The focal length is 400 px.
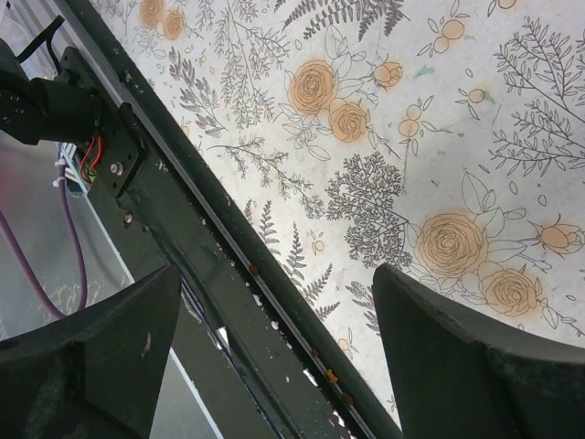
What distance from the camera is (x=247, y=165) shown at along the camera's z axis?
1.077ft

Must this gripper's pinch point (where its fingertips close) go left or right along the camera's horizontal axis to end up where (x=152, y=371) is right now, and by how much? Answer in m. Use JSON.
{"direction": "left", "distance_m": 0.035}

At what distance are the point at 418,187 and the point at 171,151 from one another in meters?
0.248

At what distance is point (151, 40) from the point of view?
39.2 centimetres

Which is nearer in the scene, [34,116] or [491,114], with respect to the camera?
[491,114]

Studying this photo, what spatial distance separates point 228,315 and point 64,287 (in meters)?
0.289

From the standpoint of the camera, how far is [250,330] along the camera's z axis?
33.2 centimetres

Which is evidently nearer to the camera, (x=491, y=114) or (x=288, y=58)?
(x=491, y=114)

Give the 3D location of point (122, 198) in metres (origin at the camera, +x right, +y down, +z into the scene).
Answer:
(-0.184, -0.023, 0.420)

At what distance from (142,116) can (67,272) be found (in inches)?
9.28

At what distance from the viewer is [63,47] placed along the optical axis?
0.484 meters

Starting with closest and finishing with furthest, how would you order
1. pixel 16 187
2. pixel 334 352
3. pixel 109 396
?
pixel 109 396, pixel 334 352, pixel 16 187

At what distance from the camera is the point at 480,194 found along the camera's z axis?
0.234 metres

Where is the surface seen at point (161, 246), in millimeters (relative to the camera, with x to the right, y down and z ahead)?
(-131, 27, 388)

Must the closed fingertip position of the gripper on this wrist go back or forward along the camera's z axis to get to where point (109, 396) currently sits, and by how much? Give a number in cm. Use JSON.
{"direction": "back", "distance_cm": 6.2}

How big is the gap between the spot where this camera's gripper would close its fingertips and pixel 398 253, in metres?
0.136

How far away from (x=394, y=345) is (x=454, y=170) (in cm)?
15.1

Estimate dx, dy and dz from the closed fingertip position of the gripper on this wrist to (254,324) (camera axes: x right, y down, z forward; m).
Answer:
(-0.026, 0.068, 0.180)

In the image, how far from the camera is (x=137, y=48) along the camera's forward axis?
15.92 inches

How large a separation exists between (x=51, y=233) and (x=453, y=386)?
56.2 centimetres

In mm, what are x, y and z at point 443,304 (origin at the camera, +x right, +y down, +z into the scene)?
(39, 22, 103)

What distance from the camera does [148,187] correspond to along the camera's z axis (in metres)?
0.398

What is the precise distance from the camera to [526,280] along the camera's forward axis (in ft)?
0.729

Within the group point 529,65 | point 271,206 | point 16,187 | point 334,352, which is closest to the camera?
point 529,65

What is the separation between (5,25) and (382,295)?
0.709 metres

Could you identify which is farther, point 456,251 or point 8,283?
point 8,283

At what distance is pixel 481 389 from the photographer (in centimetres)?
7.1
